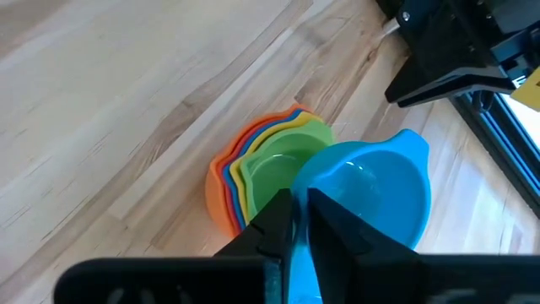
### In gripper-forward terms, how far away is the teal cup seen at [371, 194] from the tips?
18 mm

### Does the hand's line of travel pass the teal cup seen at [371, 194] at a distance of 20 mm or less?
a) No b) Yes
a

